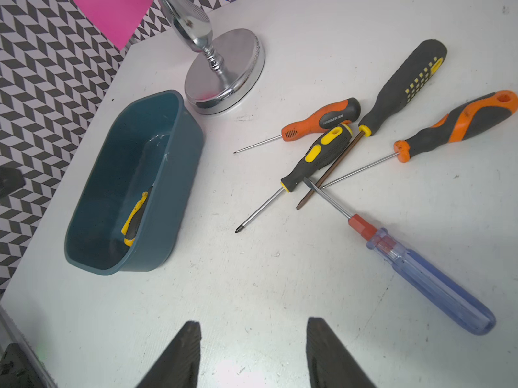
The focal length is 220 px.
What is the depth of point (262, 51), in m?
0.336
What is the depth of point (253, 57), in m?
0.323
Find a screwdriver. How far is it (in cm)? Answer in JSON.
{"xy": [334, 113], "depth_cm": 21.6}
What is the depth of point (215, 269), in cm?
24.6
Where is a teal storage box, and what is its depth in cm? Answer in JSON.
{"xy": [151, 151], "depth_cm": 38.2}
